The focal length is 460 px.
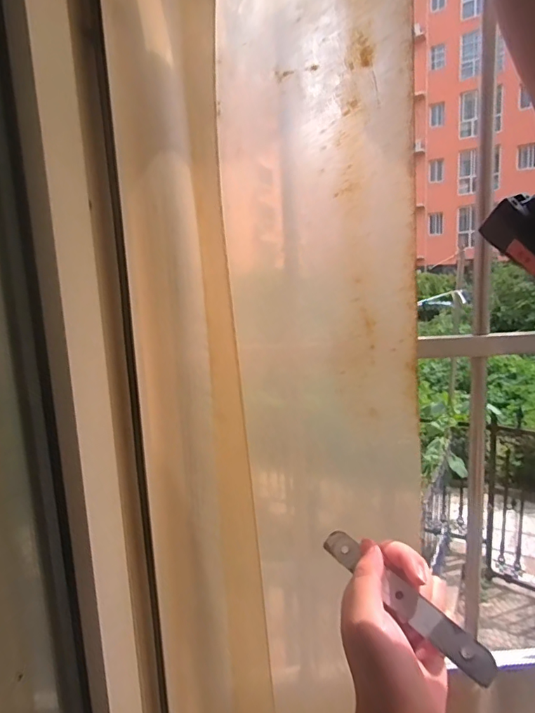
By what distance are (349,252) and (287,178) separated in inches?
3.24

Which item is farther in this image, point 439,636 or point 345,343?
point 345,343

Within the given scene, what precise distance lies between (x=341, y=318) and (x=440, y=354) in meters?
0.247

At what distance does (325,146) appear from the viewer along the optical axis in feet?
1.168

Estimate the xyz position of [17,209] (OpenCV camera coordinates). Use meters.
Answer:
(-0.153, -0.090, 0.280)

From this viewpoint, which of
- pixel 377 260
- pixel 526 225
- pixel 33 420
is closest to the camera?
pixel 526 225

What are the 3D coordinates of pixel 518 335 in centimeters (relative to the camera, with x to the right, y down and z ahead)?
(29.9, -2.5, 54.5)

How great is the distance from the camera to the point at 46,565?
31.5cm

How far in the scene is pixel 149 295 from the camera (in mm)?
514

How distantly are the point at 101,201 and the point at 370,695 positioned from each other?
0.446 meters

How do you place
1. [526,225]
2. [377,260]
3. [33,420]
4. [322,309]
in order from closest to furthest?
[526,225], [33,420], [377,260], [322,309]

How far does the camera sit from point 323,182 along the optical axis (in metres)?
0.362

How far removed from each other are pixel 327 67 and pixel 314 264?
14.5cm

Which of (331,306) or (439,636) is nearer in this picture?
(439,636)

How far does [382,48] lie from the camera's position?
31.9 centimetres

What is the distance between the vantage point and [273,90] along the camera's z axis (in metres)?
0.365

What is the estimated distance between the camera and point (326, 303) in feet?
1.232

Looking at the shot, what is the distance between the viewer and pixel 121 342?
1.463 feet

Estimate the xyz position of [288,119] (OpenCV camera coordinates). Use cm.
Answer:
(1.7, -18.9, 36.5)

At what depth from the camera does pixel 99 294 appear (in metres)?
0.435

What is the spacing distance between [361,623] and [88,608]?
0.626 ft

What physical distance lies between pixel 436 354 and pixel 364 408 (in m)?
0.236

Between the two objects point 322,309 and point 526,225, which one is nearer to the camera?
point 526,225
